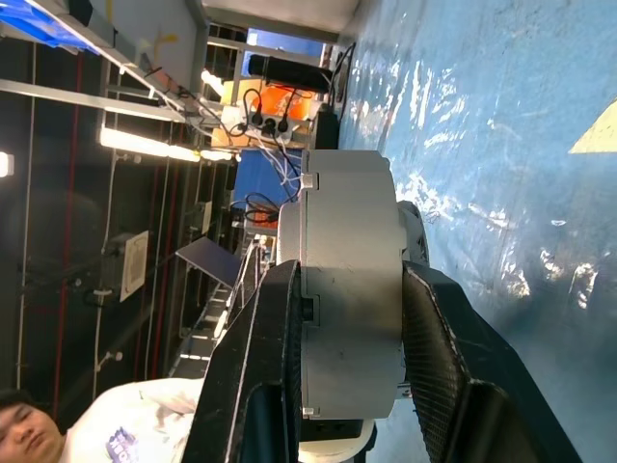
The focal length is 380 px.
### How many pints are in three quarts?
There are six pints in three quarts.

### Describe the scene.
The view is turned sideways in an indoor workspace with a dark ceiling and a shiny blue floor. Two black gripper fingers are on either side of a grey, box-like piece of equipment. Cables and other equipment are in the background, and a person is partly visible at the lower left.

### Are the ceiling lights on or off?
They are on.

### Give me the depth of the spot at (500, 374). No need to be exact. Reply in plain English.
About 0.06 m.

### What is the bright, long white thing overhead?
It is a tube-shaped ceiling light.

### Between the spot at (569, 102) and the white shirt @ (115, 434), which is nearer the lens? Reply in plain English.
The spot at (569, 102) is closer to the camera.

